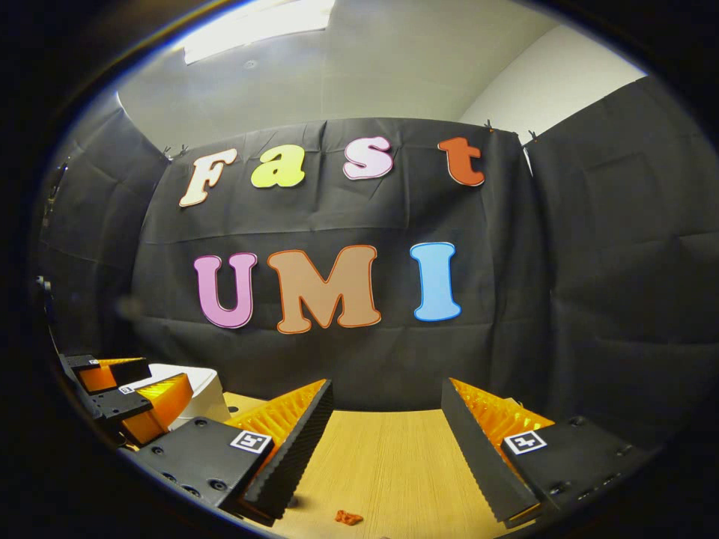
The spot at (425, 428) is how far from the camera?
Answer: 50.4 cm
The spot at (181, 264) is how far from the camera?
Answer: 79.6 cm
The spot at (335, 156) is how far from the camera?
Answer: 88.2 cm
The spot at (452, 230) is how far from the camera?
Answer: 76.0 cm
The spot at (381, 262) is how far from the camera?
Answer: 74.5 cm
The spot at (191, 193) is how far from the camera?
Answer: 84.3 cm
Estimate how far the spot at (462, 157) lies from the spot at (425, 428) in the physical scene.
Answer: 108.5 cm
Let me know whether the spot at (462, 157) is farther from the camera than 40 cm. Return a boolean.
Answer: true
